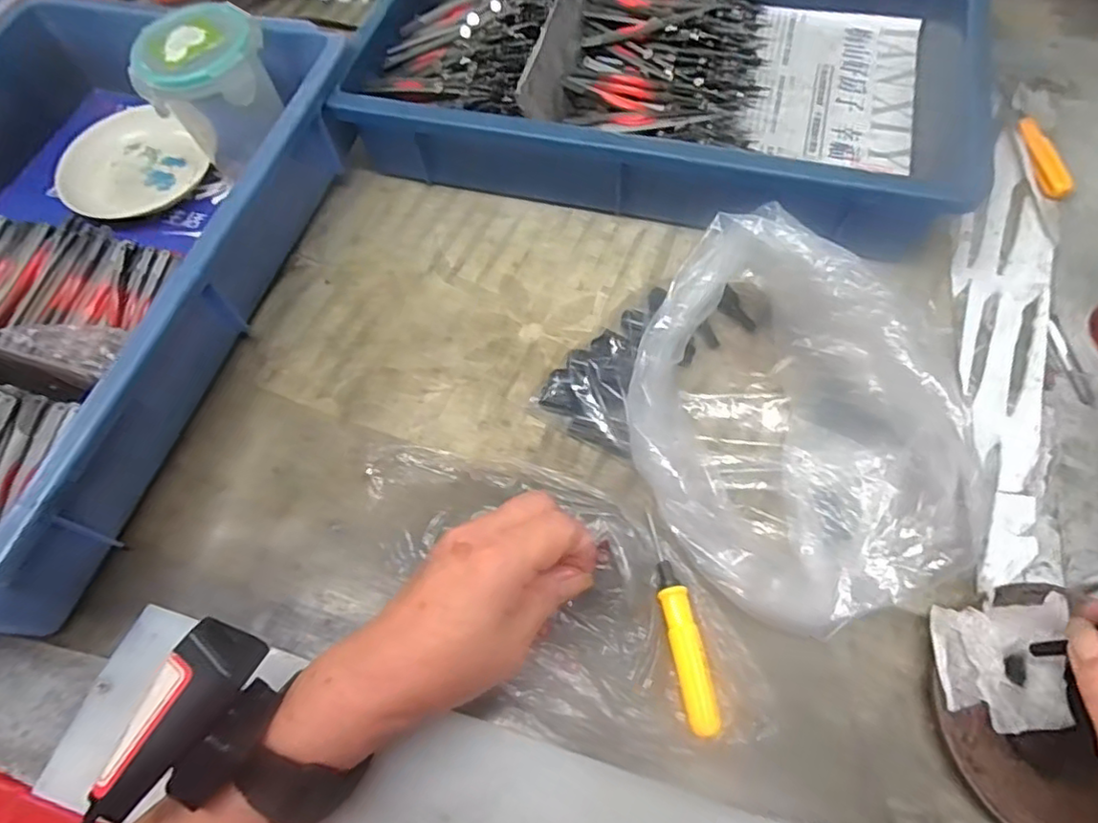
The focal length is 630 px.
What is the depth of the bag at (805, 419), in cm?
32.5
